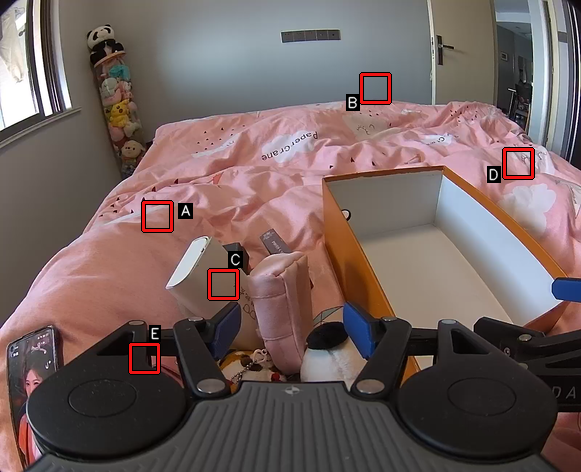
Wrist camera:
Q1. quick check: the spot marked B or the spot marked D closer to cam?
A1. the spot marked D

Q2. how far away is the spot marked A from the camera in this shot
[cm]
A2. approximately 35.9 cm

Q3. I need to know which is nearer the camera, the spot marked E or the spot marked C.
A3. the spot marked E

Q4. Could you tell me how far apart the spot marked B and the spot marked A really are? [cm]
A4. approximately 197.4 cm

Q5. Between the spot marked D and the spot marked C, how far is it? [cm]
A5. approximately 65.5 cm

